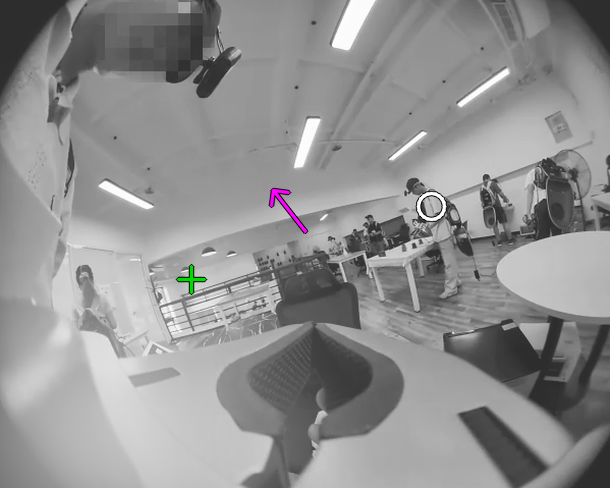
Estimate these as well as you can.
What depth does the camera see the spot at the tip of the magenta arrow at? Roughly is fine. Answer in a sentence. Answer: The depth is 14 feet.
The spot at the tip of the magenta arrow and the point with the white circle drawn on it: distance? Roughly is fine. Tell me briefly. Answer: Best guess: 13 feet.
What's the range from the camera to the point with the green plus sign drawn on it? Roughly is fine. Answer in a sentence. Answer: It's 21 feet away.
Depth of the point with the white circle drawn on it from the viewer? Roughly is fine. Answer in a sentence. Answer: I'd say 6 feet.
